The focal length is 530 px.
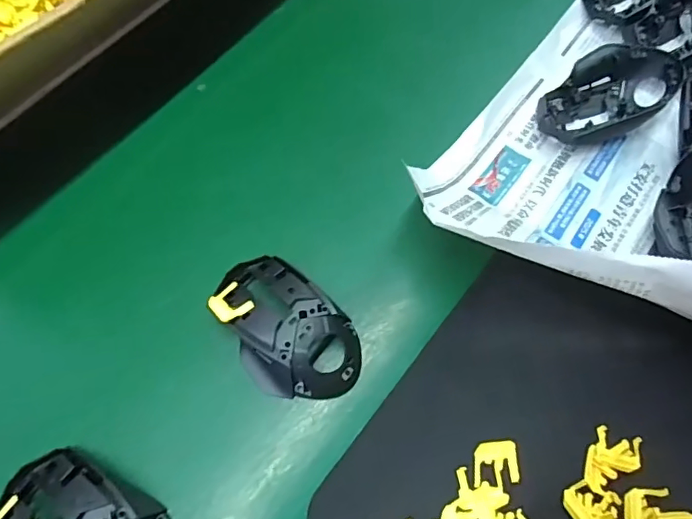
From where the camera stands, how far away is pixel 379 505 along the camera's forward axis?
1.096ft

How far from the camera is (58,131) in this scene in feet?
1.780

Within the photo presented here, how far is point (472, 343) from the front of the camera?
367 mm

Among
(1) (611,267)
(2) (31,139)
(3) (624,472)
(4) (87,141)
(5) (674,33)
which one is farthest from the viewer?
(4) (87,141)

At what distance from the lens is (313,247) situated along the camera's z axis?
0.444m

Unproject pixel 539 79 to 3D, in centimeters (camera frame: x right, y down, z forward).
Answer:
(17.4, -16.2, 45.1)

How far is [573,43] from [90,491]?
516 mm

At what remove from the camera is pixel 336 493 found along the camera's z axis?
1.119 feet

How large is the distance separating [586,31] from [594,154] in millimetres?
143

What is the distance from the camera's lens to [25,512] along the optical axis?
13.43 inches

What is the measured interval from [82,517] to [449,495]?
21.7 centimetres

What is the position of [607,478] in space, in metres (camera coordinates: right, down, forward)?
(0.168, 0.141, 0.325)

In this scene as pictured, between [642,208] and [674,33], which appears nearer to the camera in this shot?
[642,208]

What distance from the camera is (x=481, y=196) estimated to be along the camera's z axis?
40.4 centimetres

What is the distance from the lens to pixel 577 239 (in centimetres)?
38.7

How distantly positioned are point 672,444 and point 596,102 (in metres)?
0.282

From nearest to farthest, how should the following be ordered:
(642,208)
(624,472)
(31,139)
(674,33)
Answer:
(624,472)
(642,208)
(674,33)
(31,139)

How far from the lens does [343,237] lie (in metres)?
0.440

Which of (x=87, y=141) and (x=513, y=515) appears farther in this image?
(x=87, y=141)

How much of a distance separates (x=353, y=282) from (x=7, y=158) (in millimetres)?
329

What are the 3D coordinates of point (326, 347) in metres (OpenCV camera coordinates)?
(-0.013, 0.063, 0.386)

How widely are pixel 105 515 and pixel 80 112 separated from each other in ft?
1.305

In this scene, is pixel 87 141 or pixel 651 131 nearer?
pixel 651 131
